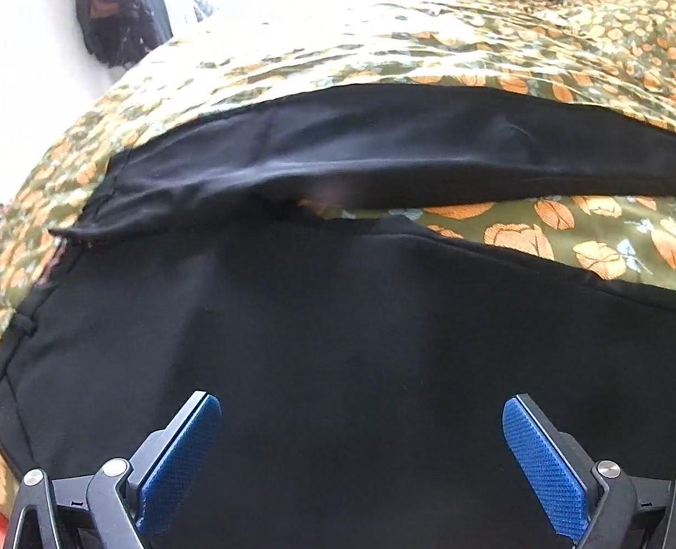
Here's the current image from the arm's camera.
What's the length of the vector from the spot at pixel x=550, y=256 to the black thin-cloth pants at pixel x=364, y=352? Answer in a sentence.
Answer: The distance is about 12.9 centimeters.
depth check: the spot at pixel x=357, y=144 beyond the spot at pixel x=169, y=350? Reply YES or NO.
Answer: YES.
Depth to the black thin-cloth pants at pixel x=364, y=352, please. Answer in a sentence.
Answer: Its depth is about 14.6 centimeters.
closer one? the spot at pixel x=614, y=413 / the spot at pixel x=144, y=337
Tell me briefly.
Answer: The spot at pixel x=614, y=413, by the look of it.
How far into the scene is the spot at pixel x=529, y=46, counting from the camera? Tell me briefly.
Answer: About 47.7 centimeters.
